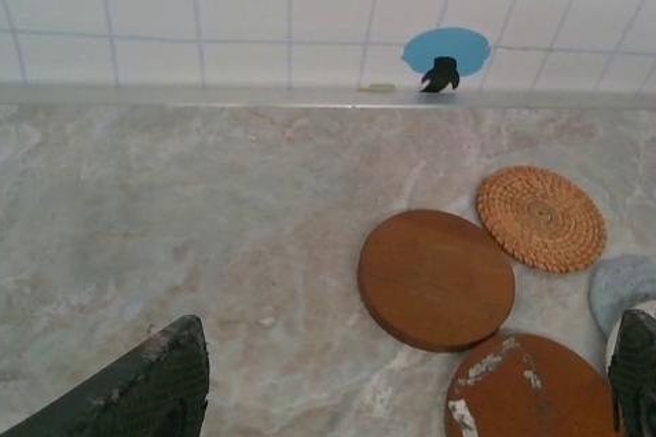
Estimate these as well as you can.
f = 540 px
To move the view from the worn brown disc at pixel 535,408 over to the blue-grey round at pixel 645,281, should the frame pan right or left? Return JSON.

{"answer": "right"}

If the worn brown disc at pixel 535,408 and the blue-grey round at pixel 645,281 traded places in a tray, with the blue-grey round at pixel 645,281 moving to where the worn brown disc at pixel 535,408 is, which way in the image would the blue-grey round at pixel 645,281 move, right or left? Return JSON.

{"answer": "left"}

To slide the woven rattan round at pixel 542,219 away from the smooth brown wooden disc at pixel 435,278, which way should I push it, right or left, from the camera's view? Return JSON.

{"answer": "right"}

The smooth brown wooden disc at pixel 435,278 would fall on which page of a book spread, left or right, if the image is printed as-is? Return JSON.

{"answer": "right"}

